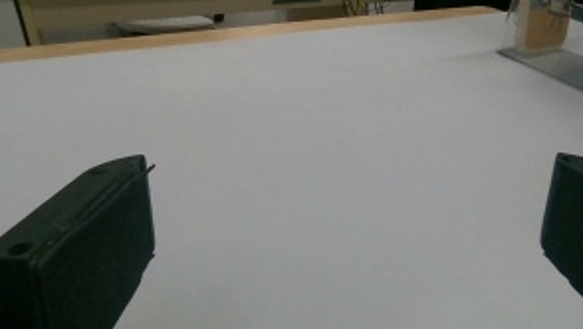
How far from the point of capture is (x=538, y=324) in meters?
0.187

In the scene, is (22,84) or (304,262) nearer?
(304,262)

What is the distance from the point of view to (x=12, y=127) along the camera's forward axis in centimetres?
29.2

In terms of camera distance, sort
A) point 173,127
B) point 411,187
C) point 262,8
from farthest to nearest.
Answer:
point 262,8
point 173,127
point 411,187

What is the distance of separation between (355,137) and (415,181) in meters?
0.058

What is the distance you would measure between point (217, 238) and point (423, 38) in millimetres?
390

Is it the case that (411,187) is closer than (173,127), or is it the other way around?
(411,187)

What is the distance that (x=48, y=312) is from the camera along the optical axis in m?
0.061

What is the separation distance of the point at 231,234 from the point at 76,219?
0.511 feet

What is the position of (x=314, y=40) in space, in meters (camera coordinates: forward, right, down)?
(0.467, 0.025, -0.136)

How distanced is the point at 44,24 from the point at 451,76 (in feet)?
4.301

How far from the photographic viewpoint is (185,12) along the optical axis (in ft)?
4.812

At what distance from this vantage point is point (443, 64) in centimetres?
43.7

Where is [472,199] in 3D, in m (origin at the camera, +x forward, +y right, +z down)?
(0.255, 0.108, 0.021)

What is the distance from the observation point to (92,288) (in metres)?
0.071

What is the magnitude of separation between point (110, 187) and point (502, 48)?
1.620ft

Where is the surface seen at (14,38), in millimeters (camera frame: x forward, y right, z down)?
(1259, -813, -371)

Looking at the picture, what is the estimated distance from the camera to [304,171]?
0.886ft

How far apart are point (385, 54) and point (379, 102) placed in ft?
0.375

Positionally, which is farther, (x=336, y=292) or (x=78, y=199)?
(x=336, y=292)

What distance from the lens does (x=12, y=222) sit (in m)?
0.220

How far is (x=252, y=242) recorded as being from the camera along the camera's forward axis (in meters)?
0.218

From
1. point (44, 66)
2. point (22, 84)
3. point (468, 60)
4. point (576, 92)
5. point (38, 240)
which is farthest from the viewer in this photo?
point (468, 60)
